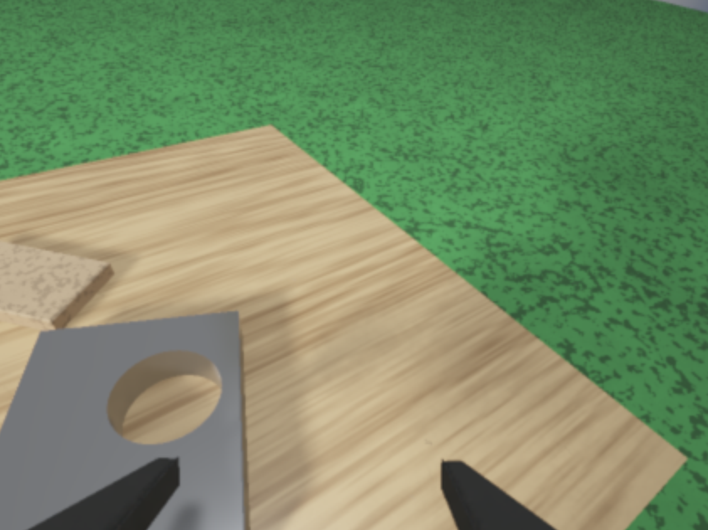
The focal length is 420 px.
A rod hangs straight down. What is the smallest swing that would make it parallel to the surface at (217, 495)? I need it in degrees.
90°

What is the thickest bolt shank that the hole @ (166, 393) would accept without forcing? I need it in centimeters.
4 centimetres

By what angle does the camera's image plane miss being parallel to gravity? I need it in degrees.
40°

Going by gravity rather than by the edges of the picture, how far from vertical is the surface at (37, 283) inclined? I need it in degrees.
90°

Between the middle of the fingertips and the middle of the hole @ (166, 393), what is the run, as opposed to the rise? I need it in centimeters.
6 centimetres

